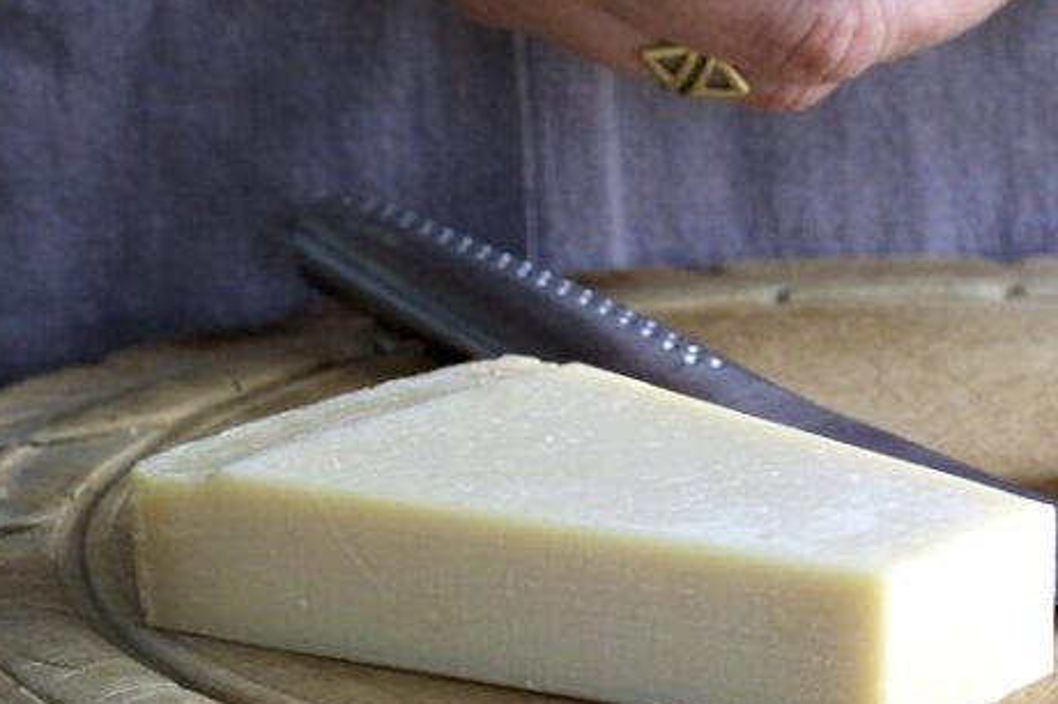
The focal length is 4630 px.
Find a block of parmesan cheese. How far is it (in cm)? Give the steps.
Pixel: (608, 551)
Opposite edges: (141, 493), (1052, 608)
Size in pixels = √((1052 - 141)² + (608 - 493)²) = 918 px
True size ≈ 10.3 cm
Distance = focal length · true size / size in pixels = 4630 · 10.3 / 918 = 51.9 cm
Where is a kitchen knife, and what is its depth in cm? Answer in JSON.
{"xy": [668, 357], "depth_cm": 60.8}
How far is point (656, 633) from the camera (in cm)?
51.2
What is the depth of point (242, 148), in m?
0.70
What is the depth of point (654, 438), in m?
0.54
